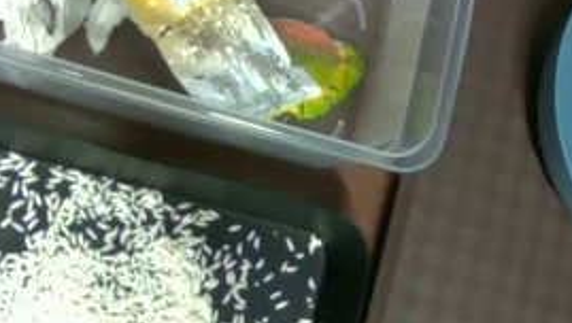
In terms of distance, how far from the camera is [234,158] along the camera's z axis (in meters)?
0.36

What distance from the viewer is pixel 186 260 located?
13.81 inches

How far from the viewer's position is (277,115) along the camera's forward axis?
35.8 cm

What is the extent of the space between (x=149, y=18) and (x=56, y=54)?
2.11 inches

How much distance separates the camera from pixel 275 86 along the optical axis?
1.098 feet

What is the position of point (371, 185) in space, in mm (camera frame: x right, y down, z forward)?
(48, 13, 380)

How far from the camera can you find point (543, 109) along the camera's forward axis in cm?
37.8

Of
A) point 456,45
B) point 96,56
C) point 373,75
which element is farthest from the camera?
point 373,75

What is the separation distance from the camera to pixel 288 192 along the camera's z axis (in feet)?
1.21

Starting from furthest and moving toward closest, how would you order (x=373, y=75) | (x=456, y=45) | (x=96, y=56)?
(x=373, y=75) > (x=96, y=56) > (x=456, y=45)

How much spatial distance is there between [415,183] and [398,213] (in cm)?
2.0

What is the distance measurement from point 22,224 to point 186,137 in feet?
0.28

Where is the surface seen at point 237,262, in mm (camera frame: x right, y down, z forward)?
(-23, 51, 357)

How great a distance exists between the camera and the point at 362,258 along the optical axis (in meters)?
0.37

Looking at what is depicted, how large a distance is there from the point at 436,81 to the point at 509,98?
0.439 feet

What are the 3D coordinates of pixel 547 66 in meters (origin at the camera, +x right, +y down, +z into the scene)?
(0.148, -0.054, 0.376)

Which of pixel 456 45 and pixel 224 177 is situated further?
pixel 224 177

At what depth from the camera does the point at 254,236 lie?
0.36 metres

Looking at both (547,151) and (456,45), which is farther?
(547,151)

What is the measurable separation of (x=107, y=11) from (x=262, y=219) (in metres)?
0.13

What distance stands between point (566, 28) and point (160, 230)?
0.790 feet

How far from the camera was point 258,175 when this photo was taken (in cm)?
36.5

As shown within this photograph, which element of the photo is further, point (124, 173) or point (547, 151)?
point (547, 151)
